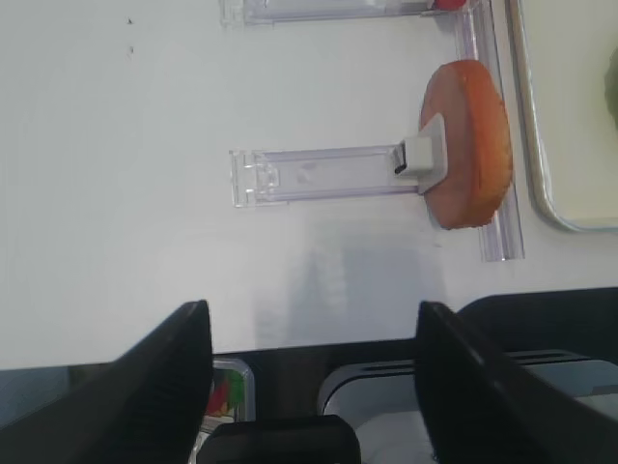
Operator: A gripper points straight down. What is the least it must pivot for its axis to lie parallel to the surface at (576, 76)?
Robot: 88 deg
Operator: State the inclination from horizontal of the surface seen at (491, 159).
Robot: 22 deg
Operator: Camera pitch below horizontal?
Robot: 85 deg
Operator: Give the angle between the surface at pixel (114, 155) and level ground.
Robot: 0 deg
